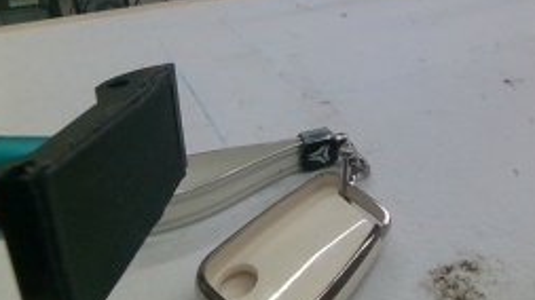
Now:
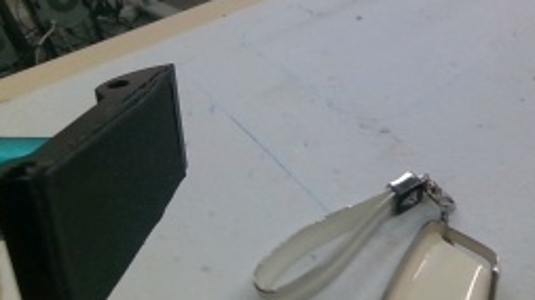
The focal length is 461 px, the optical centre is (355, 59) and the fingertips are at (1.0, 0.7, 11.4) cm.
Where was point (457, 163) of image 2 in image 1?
[390, 139]
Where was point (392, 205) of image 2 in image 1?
[297, 157]
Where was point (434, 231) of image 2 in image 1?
[330, 184]
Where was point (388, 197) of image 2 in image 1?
[292, 145]
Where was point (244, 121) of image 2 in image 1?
[190, 77]
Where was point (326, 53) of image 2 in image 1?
[298, 37]
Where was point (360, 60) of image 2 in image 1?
[329, 45]
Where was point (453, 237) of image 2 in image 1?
[351, 194]
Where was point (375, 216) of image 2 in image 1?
[272, 161]
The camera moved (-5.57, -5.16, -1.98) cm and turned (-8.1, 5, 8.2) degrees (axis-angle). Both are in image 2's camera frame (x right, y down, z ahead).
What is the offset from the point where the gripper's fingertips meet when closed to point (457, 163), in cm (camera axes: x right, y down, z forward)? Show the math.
In image 1: (390, 139)
Lens distortion: small
Corrected for the turn = (390, 139) rotated by (8.1, -5, -8.2) degrees = (356, 70)
Disparity in x = 356 - 457 = -101 px
Pixels from centre = 356 - 355 = 1 px
Depth = (focal length · move right - pixels from centre · move ahead) / disparity = (461 · (-5.57) - 1 · (-1.98)) / (-101) = (-2567.77 - (-1.98)) / (-101) = -2565.79 / (-101) = 25.4 cm
Right of the camera = (x - centre x) · depth / focal length = (457 - 355) · 25.4 / 461 = 5.6 cm
Down from the camera = (y - centre y) · depth / focal length = (163 - 59) · 25.4 / 461 = 5.7 cm
Offset = (right, down, depth) - fingertips = (5.6, 5.7, 25.4) - (1.0, 0.7, 11.4) = (4.6, 5.0, 14.0) cm
Between the fingers? no
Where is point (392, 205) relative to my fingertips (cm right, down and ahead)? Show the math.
In image 1: (297, 157)
Lens distortion: small
Corrected for the turn = (297, 157) rotated by (8.1, -5, -8.2) degrees = (267, 102)
Disparity in x = 267 - 392 = -125 px
Pixels from centre = 267 - 355 = -88 px
Depth = (focal length · move right - pixels from centre · move ahead) / disparity = (461 · (-5.57) - (-88) · (-1.98)) / (-125) = (-2567.77 - 174.24) / (-125) = -2742.01 / (-125) = 21.9 cm
Right of the camera = (x - centre x) · depth / focal length = (392 - 355) · 21.9 / 461 = 1.8 cm
Down from the camera = (y - centre y) · depth / focal length = (205 - 59) · 21.9 / 461 = 6.9 cm
Offset = (right, down, depth) - fingertips = (1.8, 6.9, 21.9) - (1.0, 0.7, 11.4) = (0.8, 6.2, 10.5) cm
Between the fingers? no
